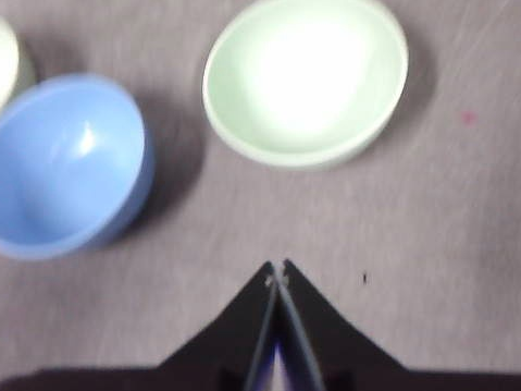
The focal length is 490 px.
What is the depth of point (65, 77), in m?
0.447
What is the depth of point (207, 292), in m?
0.340
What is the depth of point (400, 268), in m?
0.314
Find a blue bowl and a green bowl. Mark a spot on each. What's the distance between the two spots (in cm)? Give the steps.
Blue bowl: at (58, 165), depth ≈ 40.4 cm
Green bowl: at (305, 72), depth ≈ 38.0 cm
Gap across the image ≈ 21.3 cm
Depth gap = 40.4 - 38.0 = 2.4 cm
Total distance = √(gap across the image² + depth gap²) = √(21.3² + 2.4²) = 21.4 cm
